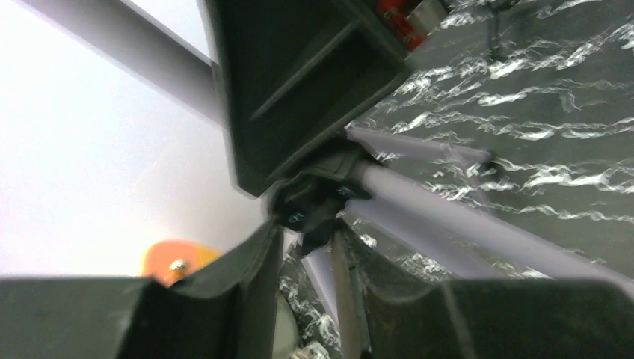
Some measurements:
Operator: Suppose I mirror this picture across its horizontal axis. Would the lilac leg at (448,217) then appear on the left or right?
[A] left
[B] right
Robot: [B] right
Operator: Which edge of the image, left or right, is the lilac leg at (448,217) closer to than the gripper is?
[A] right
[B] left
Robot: [A] right
